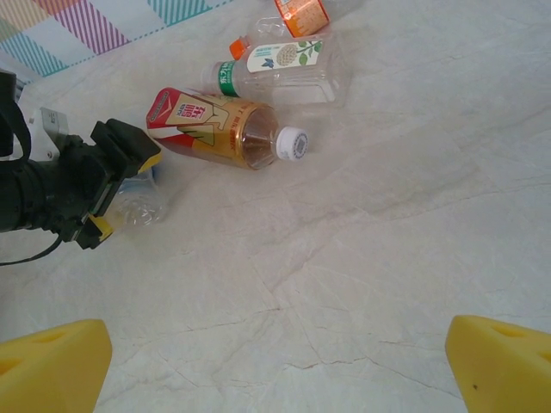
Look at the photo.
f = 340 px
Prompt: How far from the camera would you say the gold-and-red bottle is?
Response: 32.0 cm

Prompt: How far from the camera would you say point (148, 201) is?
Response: 38.0 cm

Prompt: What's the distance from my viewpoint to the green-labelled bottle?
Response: 31.4 cm

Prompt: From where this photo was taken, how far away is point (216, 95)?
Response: 35.2 cm

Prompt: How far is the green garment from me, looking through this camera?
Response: not in the image

